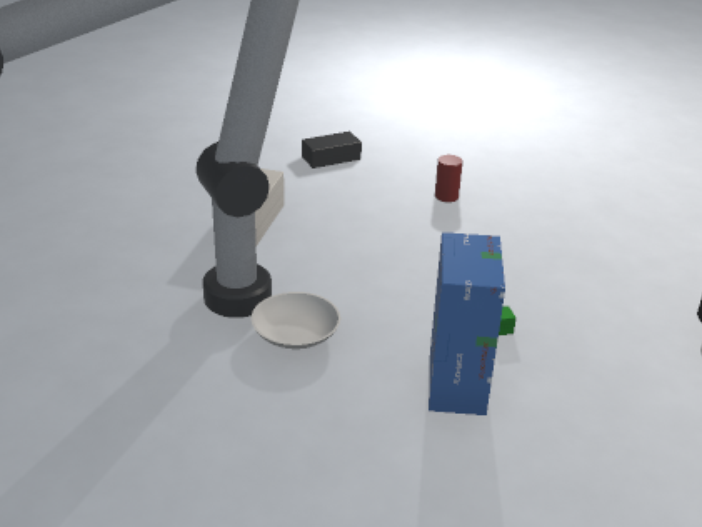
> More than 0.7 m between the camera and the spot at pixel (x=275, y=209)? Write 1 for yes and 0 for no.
1
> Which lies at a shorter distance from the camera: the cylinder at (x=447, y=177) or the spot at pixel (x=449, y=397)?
The spot at pixel (x=449, y=397).
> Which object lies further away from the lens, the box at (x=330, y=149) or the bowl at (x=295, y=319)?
The box.
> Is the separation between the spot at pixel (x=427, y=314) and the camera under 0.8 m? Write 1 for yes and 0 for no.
0
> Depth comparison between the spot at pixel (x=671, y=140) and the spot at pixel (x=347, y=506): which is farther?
The spot at pixel (x=671, y=140).
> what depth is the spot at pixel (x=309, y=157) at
1.48 m.
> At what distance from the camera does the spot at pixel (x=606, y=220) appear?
1.36 m.
